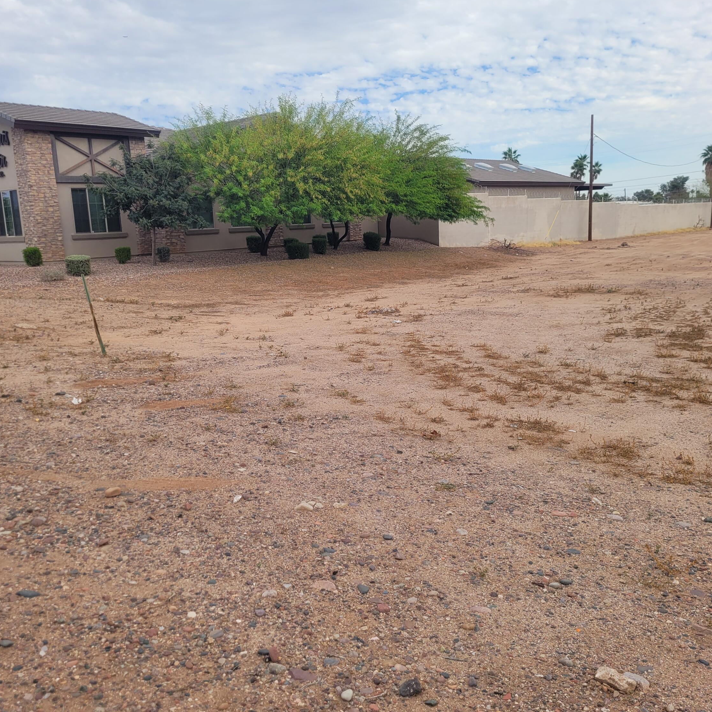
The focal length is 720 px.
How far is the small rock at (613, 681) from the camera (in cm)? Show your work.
Edge pixels: (596, 669), (636, 689)
True span ~ 15.0 cm
Span in the image = sqrt((636 - 596)**2 + (689 - 669)**2) = 45 px
Depth = focal length * true span / span in the image = 720 * 15.0 / 45 = 240.0 cm
